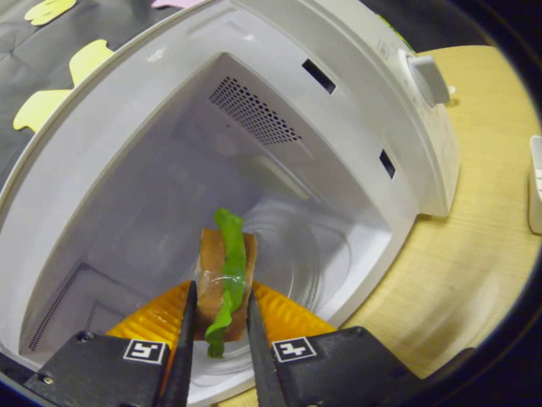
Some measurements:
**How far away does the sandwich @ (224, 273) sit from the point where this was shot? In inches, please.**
The camera is 4.4 in from the sandwich @ (224, 273).

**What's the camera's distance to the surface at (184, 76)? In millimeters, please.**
Approximately 71 mm.

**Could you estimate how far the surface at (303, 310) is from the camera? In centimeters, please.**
Looks like 10.4 cm.

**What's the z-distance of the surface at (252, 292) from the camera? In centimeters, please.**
Estimated at 12.0 cm.

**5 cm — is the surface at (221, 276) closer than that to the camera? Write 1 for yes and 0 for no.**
0

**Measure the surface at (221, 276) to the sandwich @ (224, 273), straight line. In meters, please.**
About 0.002 m, straight-line.

